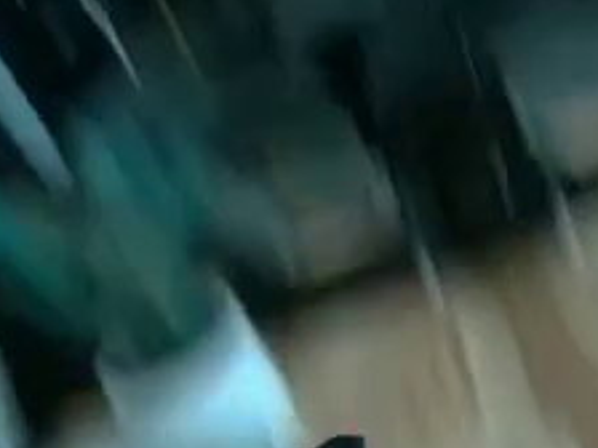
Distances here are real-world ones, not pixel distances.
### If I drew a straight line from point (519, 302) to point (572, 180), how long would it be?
~13.7 centimeters.

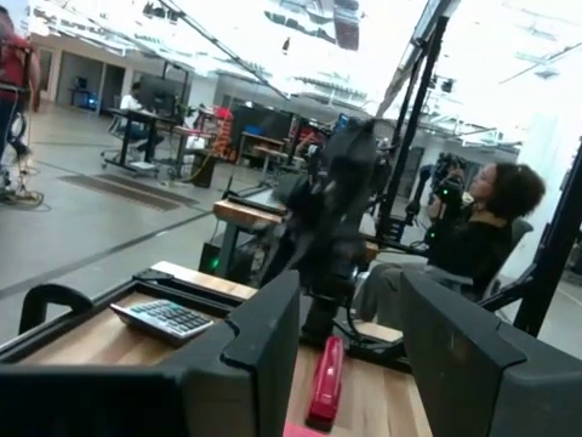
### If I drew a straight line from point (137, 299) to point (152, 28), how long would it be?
~571.2 centimeters.

